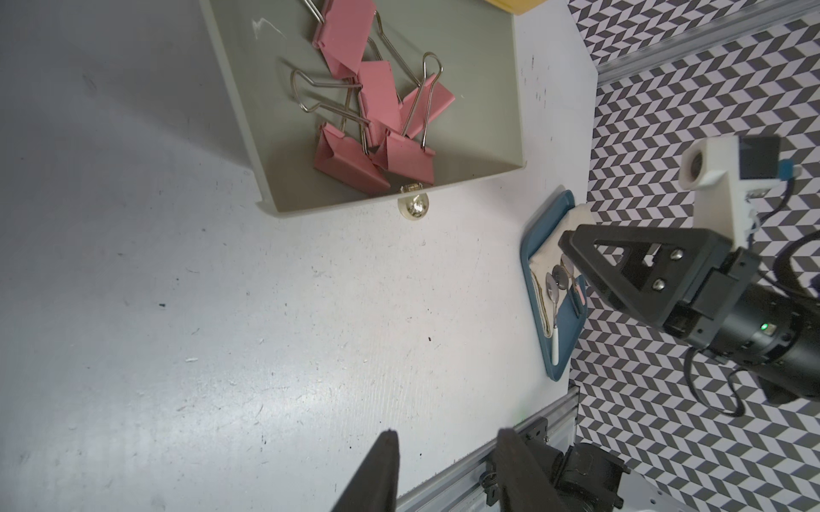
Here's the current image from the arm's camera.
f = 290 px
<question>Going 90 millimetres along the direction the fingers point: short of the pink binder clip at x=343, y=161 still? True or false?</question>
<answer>true</answer>
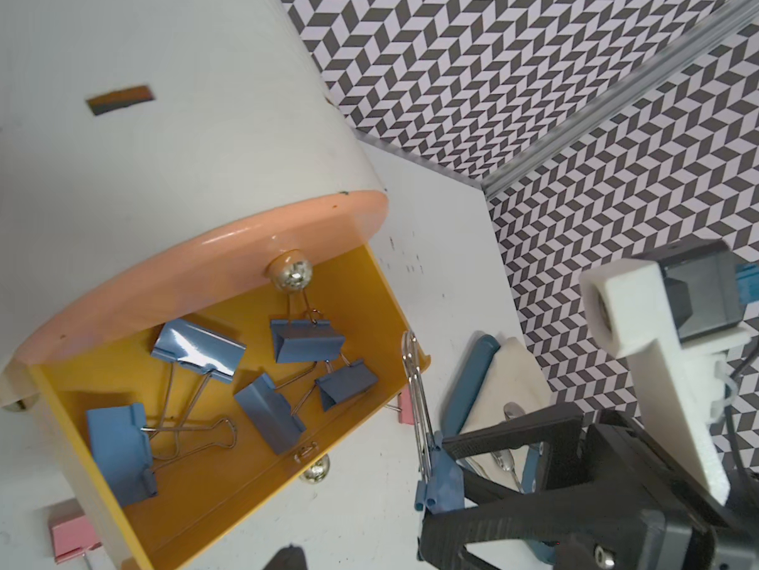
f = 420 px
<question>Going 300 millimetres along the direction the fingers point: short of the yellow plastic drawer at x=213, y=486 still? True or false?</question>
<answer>false</answer>
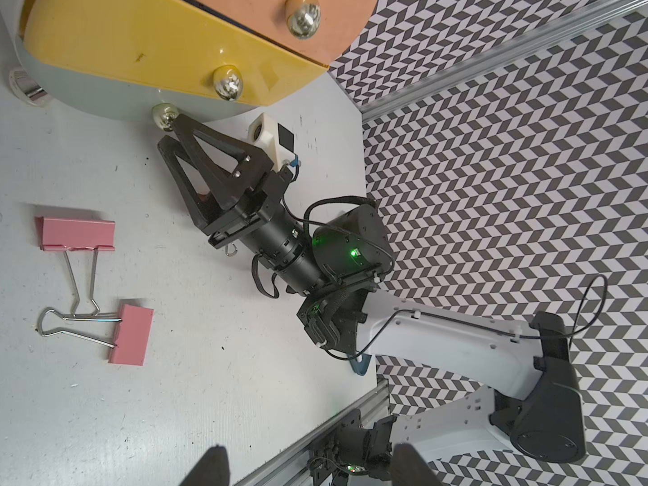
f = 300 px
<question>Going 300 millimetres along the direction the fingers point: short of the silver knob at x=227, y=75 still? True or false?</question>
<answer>false</answer>
